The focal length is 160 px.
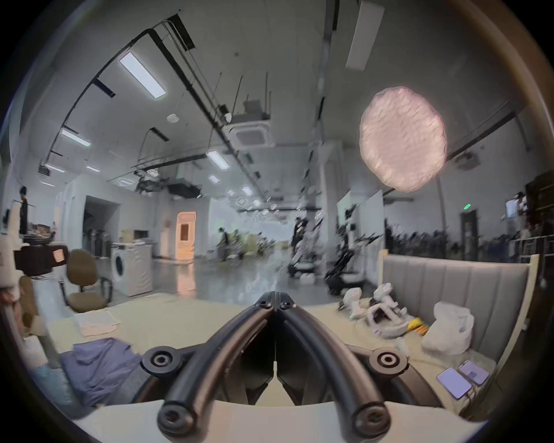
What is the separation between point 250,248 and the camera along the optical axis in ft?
23.718

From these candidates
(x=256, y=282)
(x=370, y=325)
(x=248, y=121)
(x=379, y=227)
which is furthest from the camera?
(x=256, y=282)

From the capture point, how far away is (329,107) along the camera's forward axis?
4.416 meters

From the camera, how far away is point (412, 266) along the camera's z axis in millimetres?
732

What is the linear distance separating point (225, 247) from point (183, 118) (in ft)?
17.925

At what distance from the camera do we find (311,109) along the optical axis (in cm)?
458.1

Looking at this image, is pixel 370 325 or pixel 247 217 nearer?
pixel 370 325

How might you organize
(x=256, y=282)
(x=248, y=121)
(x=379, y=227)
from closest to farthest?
(x=379, y=227)
(x=248, y=121)
(x=256, y=282)

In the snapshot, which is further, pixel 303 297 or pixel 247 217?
pixel 247 217

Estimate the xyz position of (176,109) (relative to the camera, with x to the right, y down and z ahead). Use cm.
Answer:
(-340.5, -380.0, 398.7)

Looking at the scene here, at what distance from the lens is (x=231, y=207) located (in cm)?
785.2

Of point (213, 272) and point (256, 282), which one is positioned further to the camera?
point (213, 272)

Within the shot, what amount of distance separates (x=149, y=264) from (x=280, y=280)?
293.8cm

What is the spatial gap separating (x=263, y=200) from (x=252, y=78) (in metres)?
5.721

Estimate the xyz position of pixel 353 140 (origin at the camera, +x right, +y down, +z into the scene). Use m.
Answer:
(3.318, -3.554, 6.088)

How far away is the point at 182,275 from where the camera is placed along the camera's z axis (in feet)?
12.773

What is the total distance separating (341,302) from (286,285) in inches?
100.48

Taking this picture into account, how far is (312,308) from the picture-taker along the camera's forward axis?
108.5 centimetres

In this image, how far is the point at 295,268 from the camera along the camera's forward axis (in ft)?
13.231

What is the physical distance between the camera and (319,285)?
3270 millimetres

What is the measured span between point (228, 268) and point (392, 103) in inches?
227.00

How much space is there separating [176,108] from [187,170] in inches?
139.08

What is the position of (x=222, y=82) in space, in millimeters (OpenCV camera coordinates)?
(-1566, -3954, 3372)
